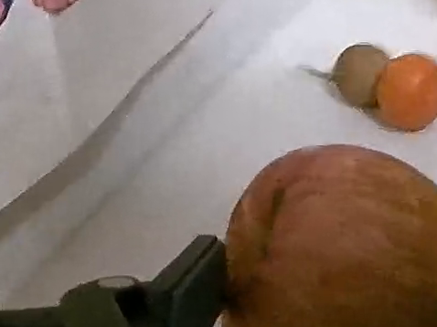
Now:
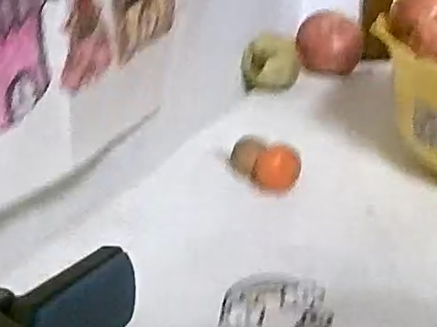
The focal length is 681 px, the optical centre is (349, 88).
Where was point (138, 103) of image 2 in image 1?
[179, 10]
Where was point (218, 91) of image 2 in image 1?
out of view
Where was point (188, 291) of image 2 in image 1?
out of view
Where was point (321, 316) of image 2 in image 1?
out of view
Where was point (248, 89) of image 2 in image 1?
out of view
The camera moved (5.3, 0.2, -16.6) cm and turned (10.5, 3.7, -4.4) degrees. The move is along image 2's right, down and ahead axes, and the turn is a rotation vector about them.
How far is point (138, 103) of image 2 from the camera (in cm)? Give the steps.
In image 1: (179, 10)
Lens distortion: too large to triangulate
Depth ≈ 43.7 cm
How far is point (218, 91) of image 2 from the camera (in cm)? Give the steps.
In image 1: out of view, so can't triangulate
Depth ≈ 56.6 cm
